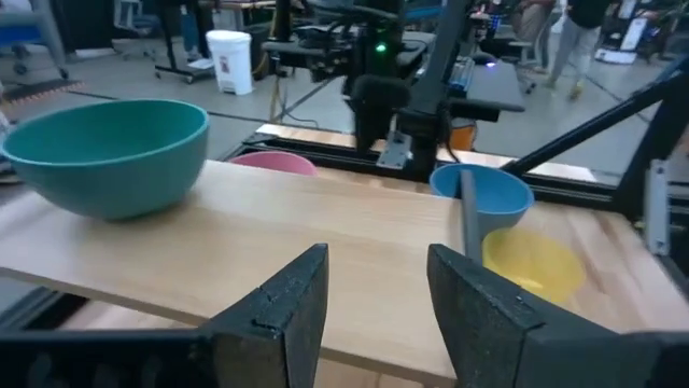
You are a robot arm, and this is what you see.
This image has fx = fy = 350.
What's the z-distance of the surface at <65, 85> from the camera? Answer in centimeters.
The surface at <65, 85> sits 393.8 cm from the camera.
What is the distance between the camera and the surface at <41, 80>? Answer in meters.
From the viewpoint of this photo, the surface at <41, 80> is 4.034 m away.
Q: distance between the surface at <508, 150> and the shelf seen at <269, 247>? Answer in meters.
The shelf seen at <269, 247> lies at a distance from the surface at <508, 150> of about 3.149 m.
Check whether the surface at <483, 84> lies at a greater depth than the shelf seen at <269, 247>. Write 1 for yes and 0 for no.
1
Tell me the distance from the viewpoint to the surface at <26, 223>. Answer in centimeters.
The surface at <26, 223> lies at roughly 28.3 cm from the camera.
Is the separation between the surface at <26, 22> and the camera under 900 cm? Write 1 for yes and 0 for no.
1
